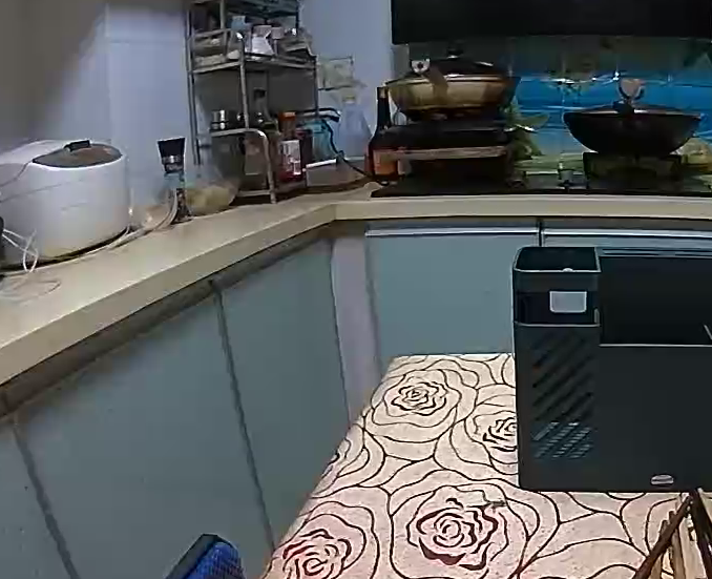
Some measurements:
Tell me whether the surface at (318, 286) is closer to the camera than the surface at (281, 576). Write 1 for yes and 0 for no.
0
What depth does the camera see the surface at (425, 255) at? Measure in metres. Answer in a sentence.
The distance from the camera to the surface at (425, 255) is 1.33 meters.
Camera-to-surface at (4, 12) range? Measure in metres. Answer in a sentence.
The distance between the lens and the surface at (4, 12) is 1.23 meters.
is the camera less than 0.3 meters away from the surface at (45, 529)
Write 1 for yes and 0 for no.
0
